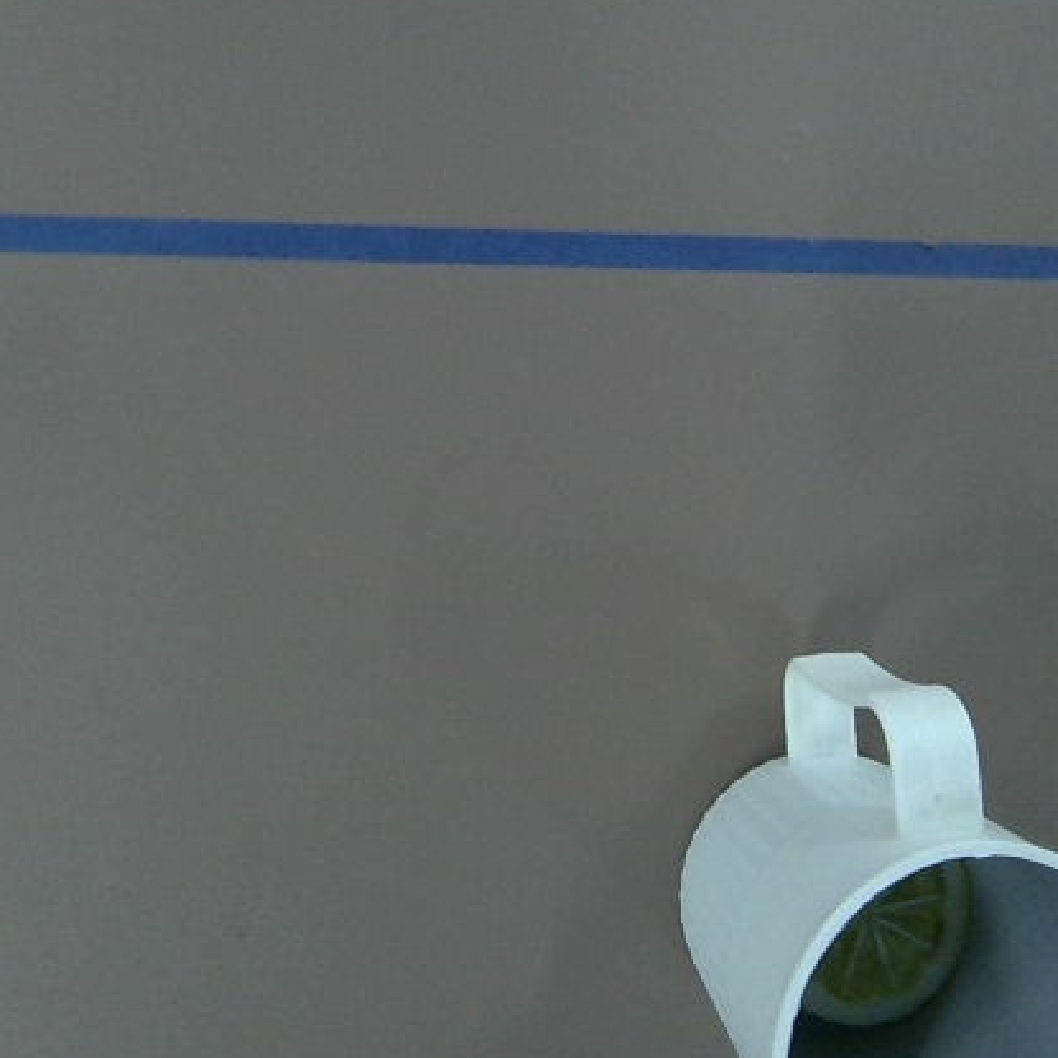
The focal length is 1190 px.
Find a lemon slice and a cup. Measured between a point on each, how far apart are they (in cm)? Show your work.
Lemon slice: pixel (891, 957), depth ≈ 30.0 cm
Cup: pixel (1054, 982), depth ≈ 26.9 cm
Gap in the image plane ≈ 2.9 cm
Depth gap = 30.0 - 26.9 = 3.1 cm
Total distance = sqrt(gap in the image plane^2 + depth gap^2) = sqrt(2.9^2 + 3.1^2) = 4.2 cm
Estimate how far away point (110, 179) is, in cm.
30.6
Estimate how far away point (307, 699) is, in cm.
30.8
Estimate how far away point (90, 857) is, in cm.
30.1
